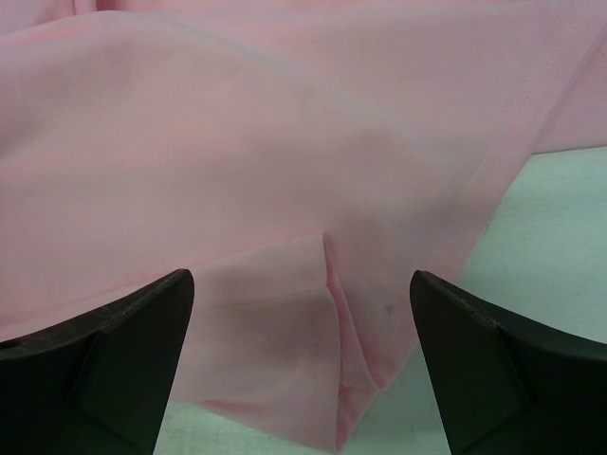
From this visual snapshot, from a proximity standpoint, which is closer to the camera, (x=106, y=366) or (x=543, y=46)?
(x=106, y=366)

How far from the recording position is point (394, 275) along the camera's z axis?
0.596ft

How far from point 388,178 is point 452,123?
42 millimetres

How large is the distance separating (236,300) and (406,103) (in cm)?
13.0

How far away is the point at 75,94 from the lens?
0.199m

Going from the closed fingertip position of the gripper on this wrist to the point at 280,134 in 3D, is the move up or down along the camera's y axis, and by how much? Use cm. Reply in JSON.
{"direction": "up", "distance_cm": 6.5}

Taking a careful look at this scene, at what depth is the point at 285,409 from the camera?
18.2 centimetres

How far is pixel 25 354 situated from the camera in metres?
0.066

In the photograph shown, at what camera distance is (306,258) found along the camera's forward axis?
7.29 inches

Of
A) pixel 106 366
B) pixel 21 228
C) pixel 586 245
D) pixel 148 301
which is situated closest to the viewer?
pixel 106 366

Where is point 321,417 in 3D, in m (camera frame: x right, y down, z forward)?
(0.009, 0.093, 0.180)

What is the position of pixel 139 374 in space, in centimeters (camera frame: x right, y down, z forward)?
(-4.5, 4.1, 10.3)

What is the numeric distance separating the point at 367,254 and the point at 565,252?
0.094 metres

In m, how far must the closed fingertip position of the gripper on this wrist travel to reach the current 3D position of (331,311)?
0.044

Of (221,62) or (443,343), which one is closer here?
(443,343)

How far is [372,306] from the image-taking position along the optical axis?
181 mm

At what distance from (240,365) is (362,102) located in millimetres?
145

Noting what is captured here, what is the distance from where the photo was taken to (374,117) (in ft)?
0.611

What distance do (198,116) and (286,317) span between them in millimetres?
112

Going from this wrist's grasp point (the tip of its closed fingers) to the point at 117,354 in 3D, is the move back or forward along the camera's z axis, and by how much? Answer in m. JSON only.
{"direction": "back", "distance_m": 0.059}

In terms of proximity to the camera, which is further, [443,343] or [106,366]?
[443,343]

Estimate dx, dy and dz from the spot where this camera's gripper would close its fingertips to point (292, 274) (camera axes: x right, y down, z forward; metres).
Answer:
(-0.002, 0.005, 0.036)

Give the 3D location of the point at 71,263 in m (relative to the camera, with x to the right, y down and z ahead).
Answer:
(-0.120, 0.020, 0.193)

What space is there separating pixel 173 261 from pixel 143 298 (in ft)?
0.268

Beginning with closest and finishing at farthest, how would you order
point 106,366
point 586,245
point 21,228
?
point 106,366 → point 586,245 → point 21,228

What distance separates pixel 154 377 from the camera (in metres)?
0.112

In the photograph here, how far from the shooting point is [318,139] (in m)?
0.188
